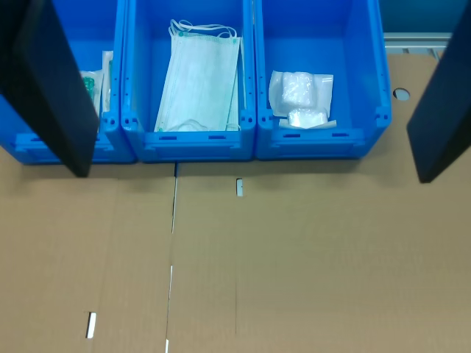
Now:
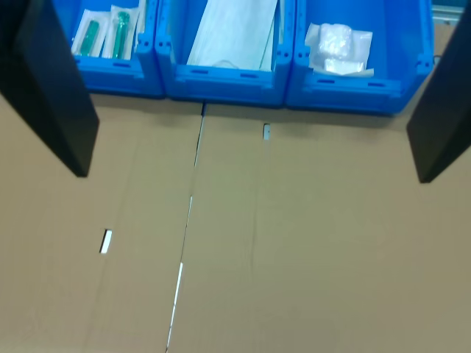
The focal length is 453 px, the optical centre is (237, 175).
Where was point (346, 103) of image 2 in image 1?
[313, 152]
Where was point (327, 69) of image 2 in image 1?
[291, 123]
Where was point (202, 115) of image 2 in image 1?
[175, 176]
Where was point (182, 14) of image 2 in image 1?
[146, 77]
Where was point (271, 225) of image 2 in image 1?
[253, 286]
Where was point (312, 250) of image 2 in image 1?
[294, 308]
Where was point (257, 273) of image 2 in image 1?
[242, 340]
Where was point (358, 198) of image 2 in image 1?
[333, 247]
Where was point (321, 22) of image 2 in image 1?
[282, 69]
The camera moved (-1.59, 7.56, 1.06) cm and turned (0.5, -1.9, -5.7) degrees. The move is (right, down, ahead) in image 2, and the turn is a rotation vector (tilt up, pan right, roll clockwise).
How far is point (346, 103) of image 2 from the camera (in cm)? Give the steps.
Same point in image 1: (313, 152)
Lens distortion: small
Without the rotation = (313, 152) rotated by (-0.5, 1.9, 5.7) degrees = (330, 164)
Shift in y = 164 - 103 = 61 px
Pixels from centre = 164 - 175 = -11 px
Depth = (focal length × move down - pixels from centre × move ahead) / shift = (453 × 7.56 - (-11) × 1.06) / 61 = (3424.68 - (-11.66)) / 61 = 3436.34 / 61 = 56.3 cm
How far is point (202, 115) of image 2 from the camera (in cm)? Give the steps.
Same point in image 1: (175, 176)
Lens distortion: small
Without the rotation = (175, 176) rotated by (-0.5, 1.9, 5.7) degrees = (190, 175)
Shift in y = 175 - 115 = 60 px
Pixels from centre = 175 - 175 = 0 px
Depth = (focal length × move down - pixels from centre × move ahead) / shift = (453 × 7.56 - 0 × 1.06) / 60 = (3424.68 - 0) / 60 = 3424.68 / 60 = 57.1 cm
